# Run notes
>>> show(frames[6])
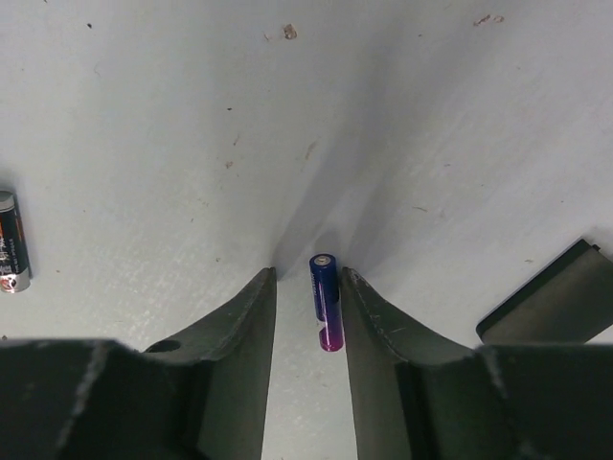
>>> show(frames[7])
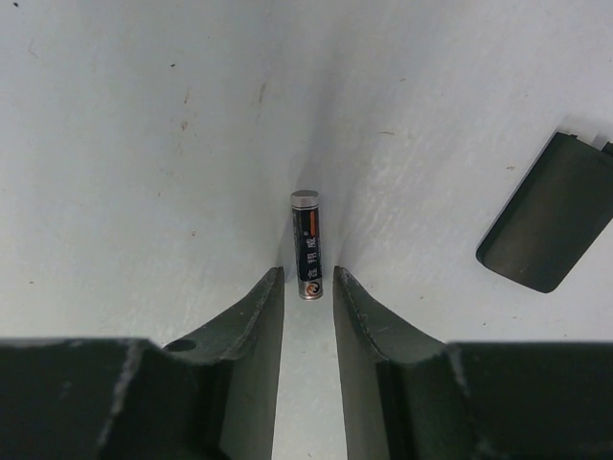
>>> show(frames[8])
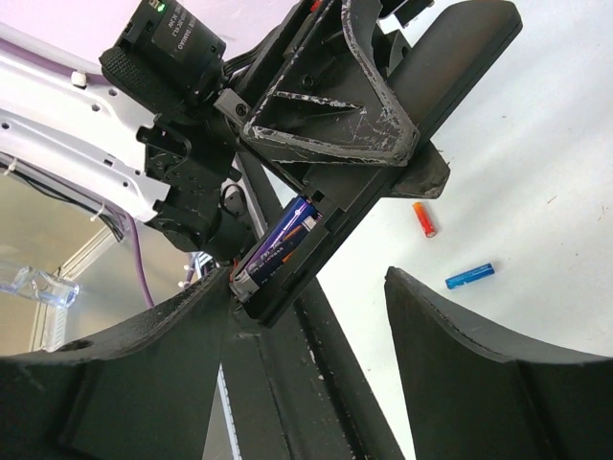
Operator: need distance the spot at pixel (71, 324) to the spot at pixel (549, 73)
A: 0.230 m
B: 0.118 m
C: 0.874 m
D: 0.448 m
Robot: C
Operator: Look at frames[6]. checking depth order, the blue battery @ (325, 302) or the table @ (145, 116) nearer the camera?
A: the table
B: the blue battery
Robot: A
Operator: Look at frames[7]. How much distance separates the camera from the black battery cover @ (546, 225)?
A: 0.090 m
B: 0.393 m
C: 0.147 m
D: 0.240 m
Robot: C
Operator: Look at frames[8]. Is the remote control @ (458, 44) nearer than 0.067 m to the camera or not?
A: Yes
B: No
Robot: B
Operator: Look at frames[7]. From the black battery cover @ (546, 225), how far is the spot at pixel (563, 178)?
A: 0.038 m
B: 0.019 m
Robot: B
